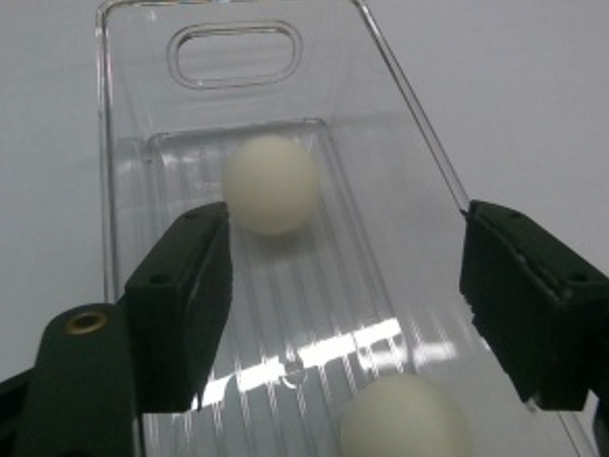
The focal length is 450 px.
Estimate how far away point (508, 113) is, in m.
0.257
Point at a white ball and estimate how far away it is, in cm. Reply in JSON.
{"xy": [271, 173], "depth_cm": 17.5}
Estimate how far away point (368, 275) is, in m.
0.193
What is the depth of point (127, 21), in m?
0.164
